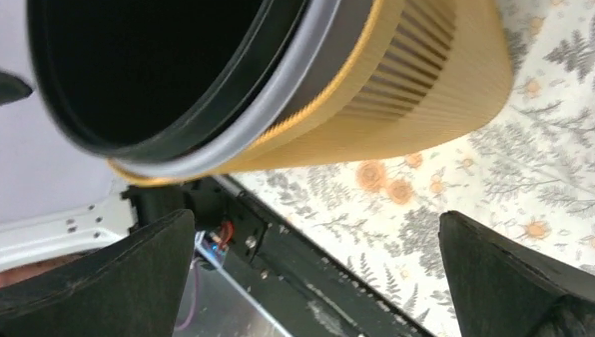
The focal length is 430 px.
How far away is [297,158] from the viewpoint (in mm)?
253

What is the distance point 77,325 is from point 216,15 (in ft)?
1.094

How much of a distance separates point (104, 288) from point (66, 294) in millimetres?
11

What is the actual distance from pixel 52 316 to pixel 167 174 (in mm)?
154

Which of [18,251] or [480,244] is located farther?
[18,251]

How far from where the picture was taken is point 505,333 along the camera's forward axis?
9.5cm

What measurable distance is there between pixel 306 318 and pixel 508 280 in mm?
495

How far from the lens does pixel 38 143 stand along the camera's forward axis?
2.443ft

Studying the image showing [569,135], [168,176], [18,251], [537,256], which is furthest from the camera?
[18,251]

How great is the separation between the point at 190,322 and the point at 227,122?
0.602m

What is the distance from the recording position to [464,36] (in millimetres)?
261

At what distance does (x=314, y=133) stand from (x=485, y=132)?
0.274 m

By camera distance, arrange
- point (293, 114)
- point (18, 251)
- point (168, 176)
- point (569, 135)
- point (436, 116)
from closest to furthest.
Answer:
point (293, 114), point (168, 176), point (436, 116), point (569, 135), point (18, 251)

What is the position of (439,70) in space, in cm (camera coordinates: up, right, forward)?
(5.7, 8.3, 24.7)

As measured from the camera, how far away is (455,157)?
1.443 feet

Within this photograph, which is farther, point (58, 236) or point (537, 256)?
point (58, 236)

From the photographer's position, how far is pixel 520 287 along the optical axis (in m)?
0.088

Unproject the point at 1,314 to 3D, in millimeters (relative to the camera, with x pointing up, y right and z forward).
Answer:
(-21, -43, 64)

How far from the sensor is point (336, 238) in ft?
1.754

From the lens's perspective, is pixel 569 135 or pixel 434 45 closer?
pixel 434 45

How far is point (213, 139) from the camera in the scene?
0.669ft

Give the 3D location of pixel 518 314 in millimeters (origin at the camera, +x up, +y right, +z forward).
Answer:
(-31, 47, 89)

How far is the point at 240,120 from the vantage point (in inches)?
7.61
